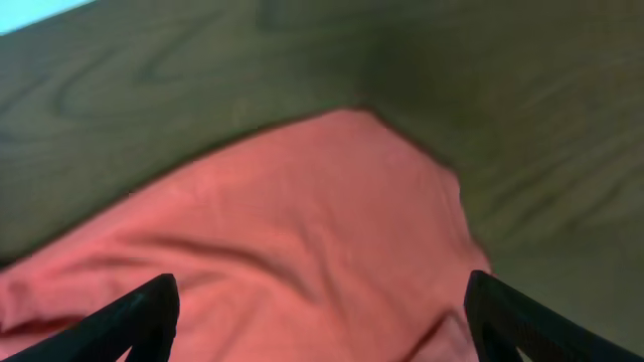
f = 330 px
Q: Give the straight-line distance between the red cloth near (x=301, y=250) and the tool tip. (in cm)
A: 19.7cm
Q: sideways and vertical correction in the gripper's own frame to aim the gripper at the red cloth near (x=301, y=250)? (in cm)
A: 1.7cm to the left, 10.7cm down
